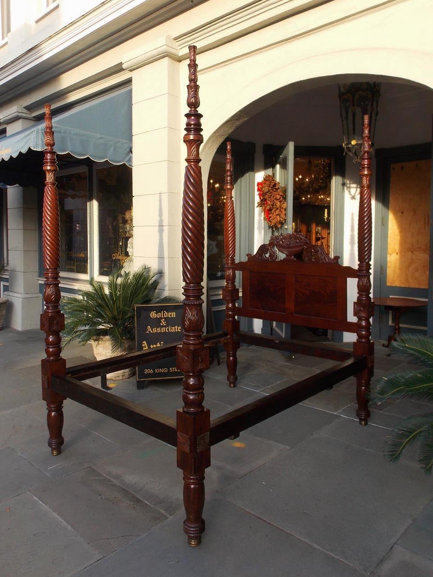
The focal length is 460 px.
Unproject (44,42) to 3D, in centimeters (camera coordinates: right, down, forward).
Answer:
(-260, -372, 681)

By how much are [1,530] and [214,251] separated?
15.4 ft

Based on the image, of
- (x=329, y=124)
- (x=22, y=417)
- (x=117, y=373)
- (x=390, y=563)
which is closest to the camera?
(x=390, y=563)

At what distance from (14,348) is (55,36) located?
15.4 feet

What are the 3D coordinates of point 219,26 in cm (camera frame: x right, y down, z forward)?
(4, -284, 480)

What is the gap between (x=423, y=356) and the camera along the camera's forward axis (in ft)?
8.95

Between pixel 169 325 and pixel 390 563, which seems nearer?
pixel 390 563

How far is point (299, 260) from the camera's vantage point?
4.57 m

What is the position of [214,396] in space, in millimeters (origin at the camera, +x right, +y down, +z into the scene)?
(-13, 1091, 4718)

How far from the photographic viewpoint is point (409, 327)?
21.3 ft

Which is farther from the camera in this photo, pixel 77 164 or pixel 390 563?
pixel 77 164

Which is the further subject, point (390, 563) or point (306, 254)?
point (306, 254)

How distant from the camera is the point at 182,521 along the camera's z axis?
2691mm

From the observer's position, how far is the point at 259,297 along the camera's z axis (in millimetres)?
4784

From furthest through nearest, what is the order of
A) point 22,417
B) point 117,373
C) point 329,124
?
point 329,124
point 117,373
point 22,417

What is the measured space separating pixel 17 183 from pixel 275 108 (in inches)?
175

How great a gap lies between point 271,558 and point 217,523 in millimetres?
408

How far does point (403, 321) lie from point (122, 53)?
5360 millimetres

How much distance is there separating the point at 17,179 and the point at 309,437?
641 centimetres

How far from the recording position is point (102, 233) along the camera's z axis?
7.63 m

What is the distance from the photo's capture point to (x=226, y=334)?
4.76m

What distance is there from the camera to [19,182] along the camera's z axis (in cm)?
768

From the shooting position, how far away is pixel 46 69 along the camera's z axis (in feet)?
23.6
